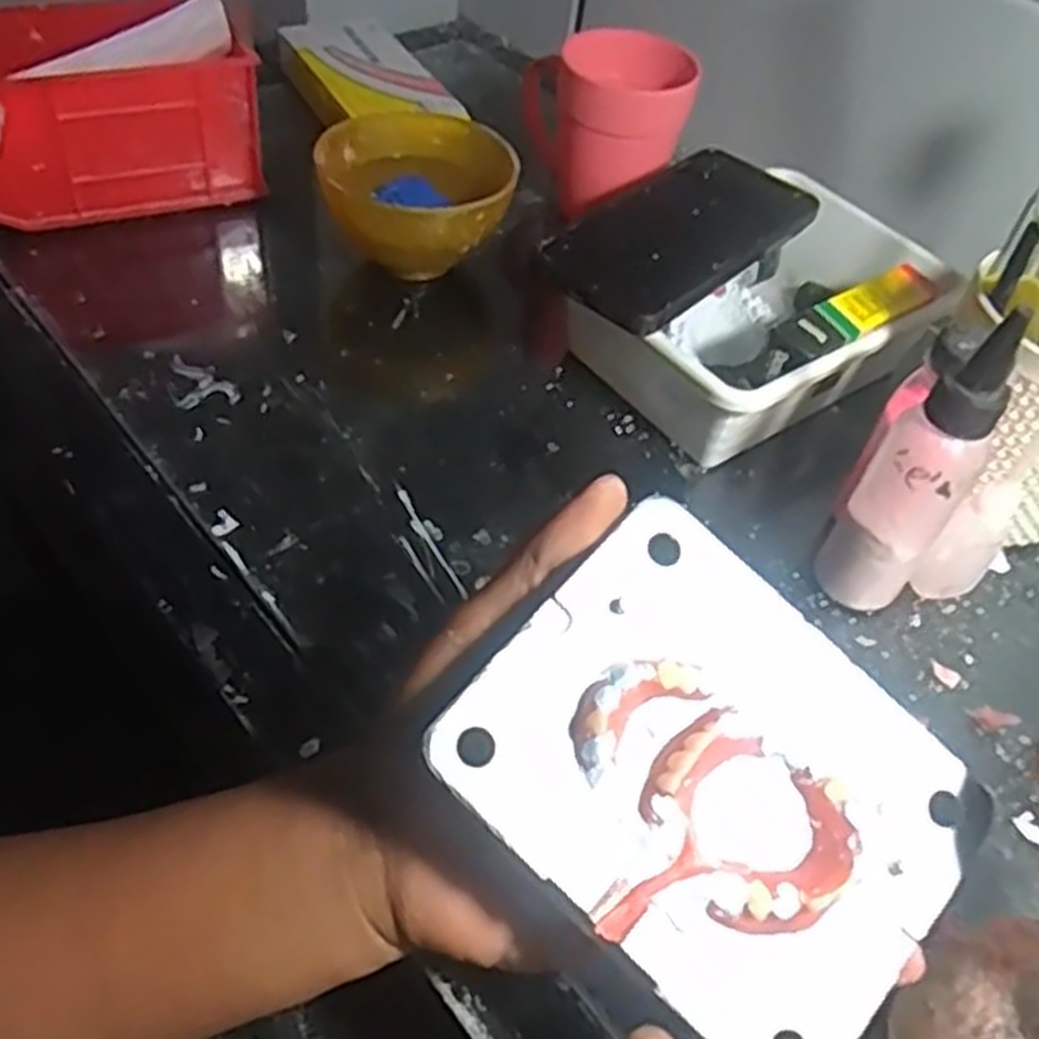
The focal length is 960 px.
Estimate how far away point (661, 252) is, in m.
0.492
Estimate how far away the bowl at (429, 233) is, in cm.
55.5
